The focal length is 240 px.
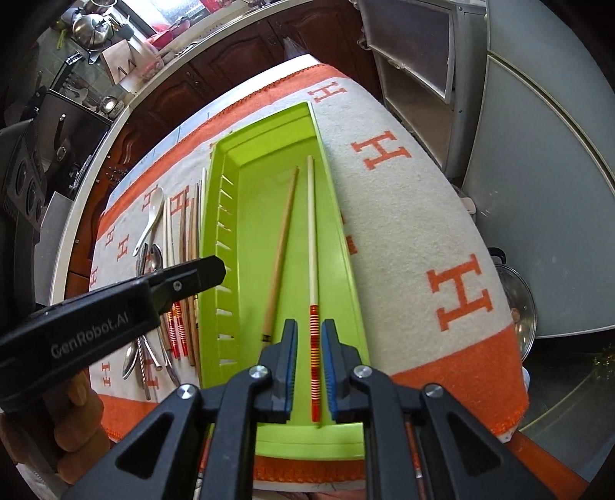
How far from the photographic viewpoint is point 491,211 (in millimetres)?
529

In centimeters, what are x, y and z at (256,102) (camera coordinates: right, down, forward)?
(-8.6, -27.0, 31.6)

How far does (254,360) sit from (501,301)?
0.203m

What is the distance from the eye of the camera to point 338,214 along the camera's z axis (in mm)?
145

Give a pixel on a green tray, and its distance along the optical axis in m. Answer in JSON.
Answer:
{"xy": [265, 139], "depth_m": 0.235}

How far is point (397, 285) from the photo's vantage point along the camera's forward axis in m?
0.163

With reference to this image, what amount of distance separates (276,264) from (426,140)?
89.7 cm

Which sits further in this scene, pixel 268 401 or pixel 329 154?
pixel 329 154

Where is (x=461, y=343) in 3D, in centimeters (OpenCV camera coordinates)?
(10.7, 5.5, 13.3)

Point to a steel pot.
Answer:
(516, 307)

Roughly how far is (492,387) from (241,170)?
0.329m

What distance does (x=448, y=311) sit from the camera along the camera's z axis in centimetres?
14.4

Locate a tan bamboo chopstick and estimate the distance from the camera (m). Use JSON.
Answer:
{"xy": [280, 246], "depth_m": 0.203}

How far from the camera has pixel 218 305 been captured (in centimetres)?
17.9

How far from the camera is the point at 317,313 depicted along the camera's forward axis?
17.5 centimetres

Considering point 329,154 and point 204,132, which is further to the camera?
point 204,132

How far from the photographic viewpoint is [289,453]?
0.362 ft

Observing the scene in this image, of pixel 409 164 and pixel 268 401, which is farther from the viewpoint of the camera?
pixel 409 164

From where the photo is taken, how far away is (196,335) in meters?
0.208

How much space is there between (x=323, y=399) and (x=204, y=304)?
0.116 metres
